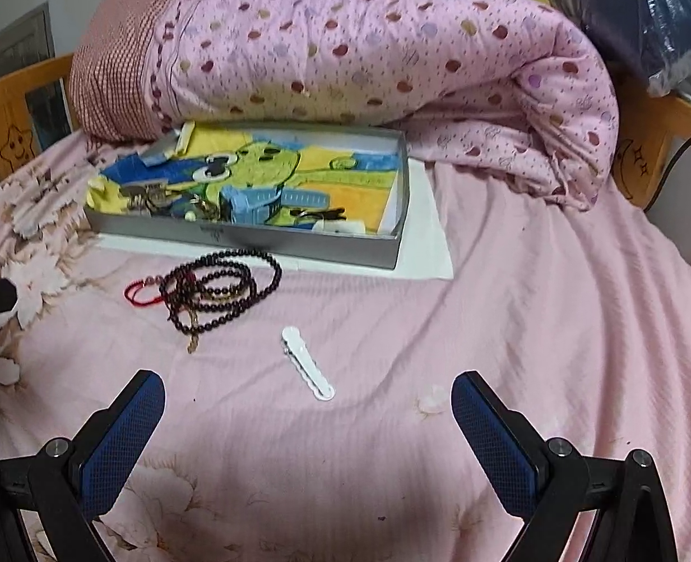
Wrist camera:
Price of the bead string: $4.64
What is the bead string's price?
The bead string costs $4.64.
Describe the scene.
A bed with a pink sheet has a rolled-up quilt at the far end and wooden bed parts on either side. A shallow grey box with a colorful cartoon lining holds small items, including a light blue watch-like object. Dark beads and a white clip lie on the sheet in front of it, with two black and blue gripper fingers in the foreground.
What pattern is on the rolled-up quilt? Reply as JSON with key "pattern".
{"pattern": "small colored spots on pink"}
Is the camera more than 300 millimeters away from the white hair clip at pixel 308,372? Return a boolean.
false
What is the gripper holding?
Nothing
